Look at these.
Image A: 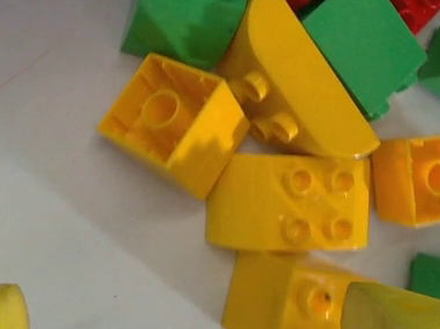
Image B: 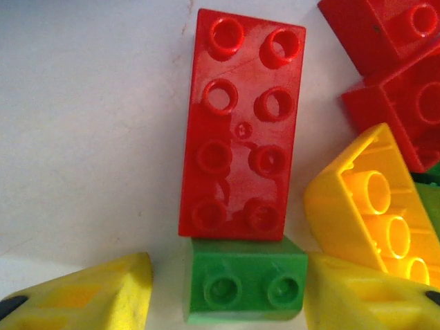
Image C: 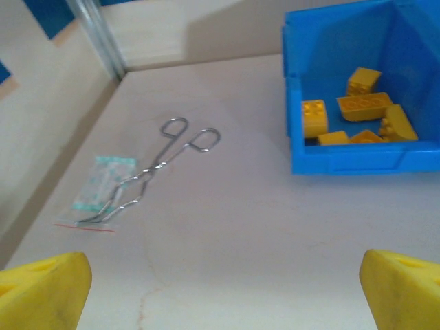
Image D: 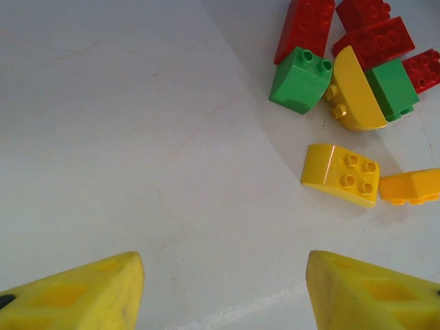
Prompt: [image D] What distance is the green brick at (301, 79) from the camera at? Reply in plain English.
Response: The camera is separated from the green brick at (301, 79) by 0.186 m.

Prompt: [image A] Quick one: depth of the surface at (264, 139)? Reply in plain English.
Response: The camera sees the surface at (264, 139) at a depth of 0.160 m.

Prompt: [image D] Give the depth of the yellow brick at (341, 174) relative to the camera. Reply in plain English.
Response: From where the picture was taken, the yellow brick at (341, 174) is about 0.191 m away.

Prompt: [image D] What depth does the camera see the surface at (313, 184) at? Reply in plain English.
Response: The surface at (313, 184) sits 0.195 m from the camera.

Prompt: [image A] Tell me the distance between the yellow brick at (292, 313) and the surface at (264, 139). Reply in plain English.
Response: Measured point to point, the yellow brick at (292, 313) and the surface at (264, 139) are 0.058 m apart.

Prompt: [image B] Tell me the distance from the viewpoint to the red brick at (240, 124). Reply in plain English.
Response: Looking through the camera, the red brick at (240, 124) is about 0.075 m away.

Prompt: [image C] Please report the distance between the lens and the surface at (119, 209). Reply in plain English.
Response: As far as I can tell, the surface at (119, 209) is 0.353 m from the camera.

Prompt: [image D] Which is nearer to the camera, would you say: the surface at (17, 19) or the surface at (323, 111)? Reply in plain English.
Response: Between the surface at (17, 19) and the surface at (323, 111), the one that comes first in depth is the surface at (17, 19).

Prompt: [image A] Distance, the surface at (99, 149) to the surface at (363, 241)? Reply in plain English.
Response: Measured point to point, the surface at (99, 149) and the surface at (363, 241) are 0.096 m apart.

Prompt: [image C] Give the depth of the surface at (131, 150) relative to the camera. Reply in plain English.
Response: Looking through the camera, the surface at (131, 150) is about 0.431 m away.

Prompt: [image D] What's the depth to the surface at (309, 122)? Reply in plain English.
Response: Looking through the camera, the surface at (309, 122) is about 0.213 m away.

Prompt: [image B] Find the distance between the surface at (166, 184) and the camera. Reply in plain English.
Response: Looking through the camera, the surface at (166, 184) is about 0.093 m away.

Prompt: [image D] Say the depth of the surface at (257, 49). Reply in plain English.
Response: Relative to the camera, the surface at (257, 49) sits at a depth of 0.210 m.

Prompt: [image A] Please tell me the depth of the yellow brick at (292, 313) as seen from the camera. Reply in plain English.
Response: As far as I can tell, the yellow brick at (292, 313) is 0.133 m from the camera.

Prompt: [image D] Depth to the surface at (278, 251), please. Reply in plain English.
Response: The image puts the surface at (278, 251) at a depth of 0.188 m.

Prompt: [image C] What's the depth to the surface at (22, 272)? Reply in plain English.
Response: Measured from the camera, the surface at (22, 272) is 0.076 m away.

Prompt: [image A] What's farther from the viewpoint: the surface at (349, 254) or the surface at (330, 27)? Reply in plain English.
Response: Of the surface at (349, 254) and the surface at (330, 27), the more remote from the camera is the surface at (349, 254).

